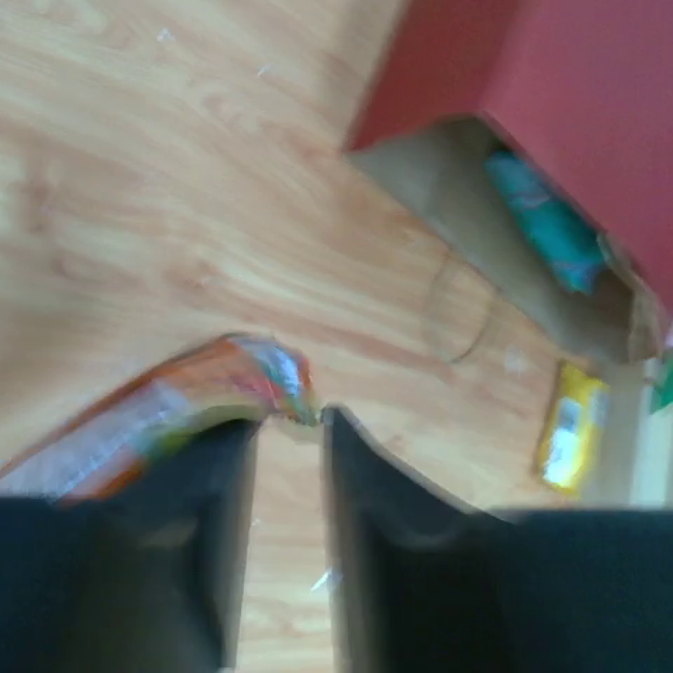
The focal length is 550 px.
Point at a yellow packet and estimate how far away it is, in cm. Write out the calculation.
Location: (568, 447)
Edge pixels: (557, 488), (588, 374)
Apparent size = √((588 - 557)² + (488 - 374)²) = 118 px
Real size ≈ 11.5 cm
Distance from the camera = focal length · real size / apparent size = 550 · 11.5 / 118 = 53.6 cm
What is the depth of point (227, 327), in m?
0.321
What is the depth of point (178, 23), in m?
0.297
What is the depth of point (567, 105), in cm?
30.3
